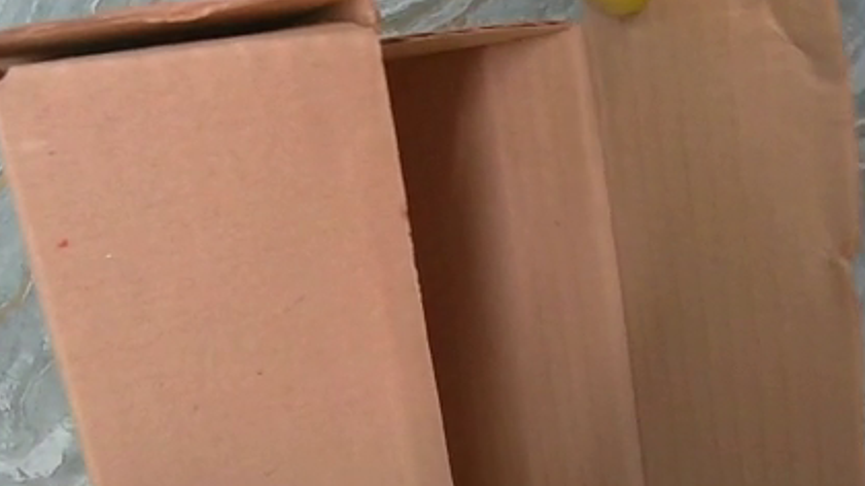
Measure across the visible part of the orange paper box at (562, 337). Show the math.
True size: about 8.6 cm
Endpoints: (90, 466), (849, 260)
Apparent size = sqrt((849 - 90)^2 + (466 - 260)^2) = 786 px
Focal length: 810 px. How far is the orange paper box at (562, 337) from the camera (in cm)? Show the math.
Depth = focal length * true size / apparent size = 810 * 8.6 / 786 = 8.9 cm
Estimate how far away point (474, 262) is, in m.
0.137
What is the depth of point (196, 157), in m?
0.083
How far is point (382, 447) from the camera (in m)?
0.095
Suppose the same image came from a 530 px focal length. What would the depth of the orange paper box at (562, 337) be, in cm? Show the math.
Depth = focal length * true size / apparent size = 530 * 8.6 / 786 = 5.8 cm
